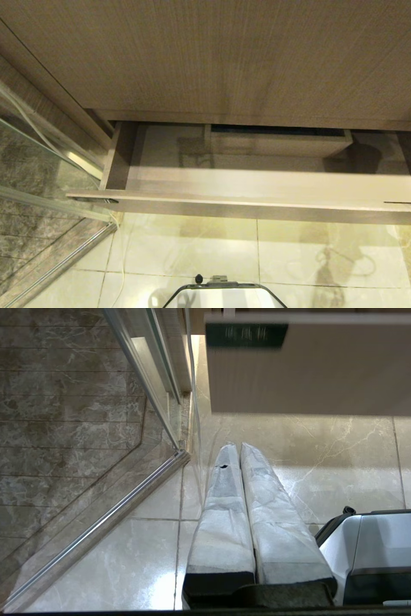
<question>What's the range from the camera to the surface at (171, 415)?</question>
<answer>61 centimeters</answer>
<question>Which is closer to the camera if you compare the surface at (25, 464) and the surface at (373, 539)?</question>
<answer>the surface at (373, 539)</answer>
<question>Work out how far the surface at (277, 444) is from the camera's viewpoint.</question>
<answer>62 centimeters</answer>
